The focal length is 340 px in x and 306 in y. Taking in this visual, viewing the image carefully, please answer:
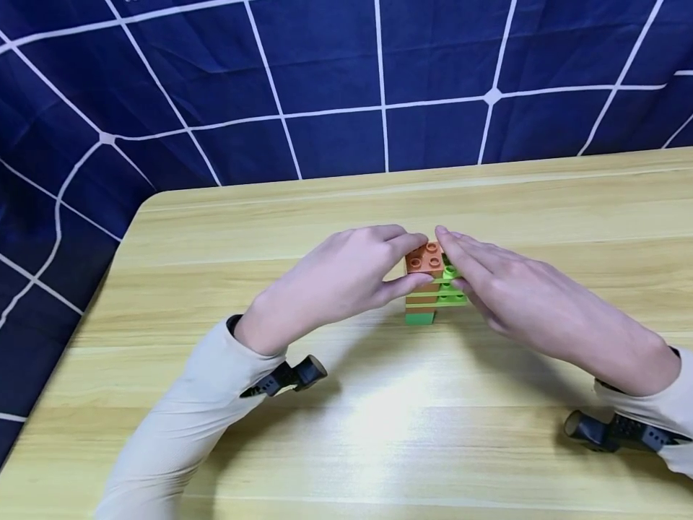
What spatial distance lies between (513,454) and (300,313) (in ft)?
0.874

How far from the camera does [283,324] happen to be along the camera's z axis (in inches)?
9.64

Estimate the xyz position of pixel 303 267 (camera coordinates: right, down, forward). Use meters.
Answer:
(-0.032, 0.006, 0.253)

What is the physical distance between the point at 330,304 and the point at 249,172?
0.443m

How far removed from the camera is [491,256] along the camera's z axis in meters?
0.271

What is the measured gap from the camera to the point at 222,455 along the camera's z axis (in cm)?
35.7

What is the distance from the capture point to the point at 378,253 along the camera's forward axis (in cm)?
23.9

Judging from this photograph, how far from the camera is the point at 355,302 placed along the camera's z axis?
24.6cm

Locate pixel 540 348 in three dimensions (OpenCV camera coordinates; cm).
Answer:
(14.1, 7.1, 24.3)

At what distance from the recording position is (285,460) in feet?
1.148

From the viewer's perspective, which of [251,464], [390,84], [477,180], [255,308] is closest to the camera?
[255,308]

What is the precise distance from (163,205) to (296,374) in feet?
1.573

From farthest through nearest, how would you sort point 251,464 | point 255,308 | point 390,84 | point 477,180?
point 477,180, point 390,84, point 251,464, point 255,308

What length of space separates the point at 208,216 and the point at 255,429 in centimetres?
38.1

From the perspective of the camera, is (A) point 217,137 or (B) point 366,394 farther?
(A) point 217,137

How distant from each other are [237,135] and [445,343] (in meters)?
0.470

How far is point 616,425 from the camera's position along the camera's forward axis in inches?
9.77

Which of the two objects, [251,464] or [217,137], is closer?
[251,464]

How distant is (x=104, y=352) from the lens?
44.2 centimetres

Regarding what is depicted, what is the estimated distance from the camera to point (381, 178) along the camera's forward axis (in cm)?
57.8

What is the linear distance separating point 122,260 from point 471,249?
53.0 centimetres

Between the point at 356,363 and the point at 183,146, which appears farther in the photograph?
the point at 183,146

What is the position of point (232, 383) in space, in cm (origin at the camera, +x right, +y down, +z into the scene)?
(-8.2, 9.9, 24.3)
